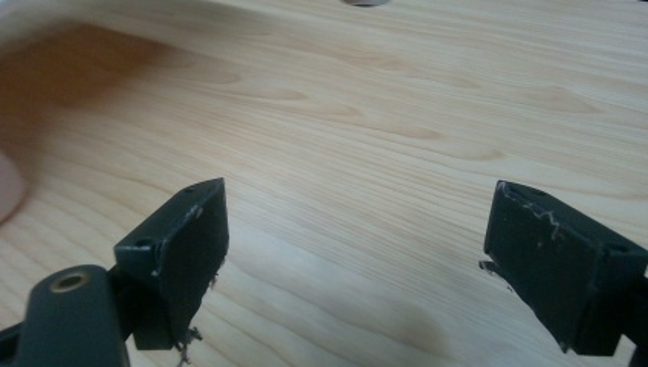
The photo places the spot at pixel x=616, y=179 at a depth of 0.162 meters.
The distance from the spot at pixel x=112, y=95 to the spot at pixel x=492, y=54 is 0.263 meters.
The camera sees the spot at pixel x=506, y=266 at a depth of 0.086 meters.
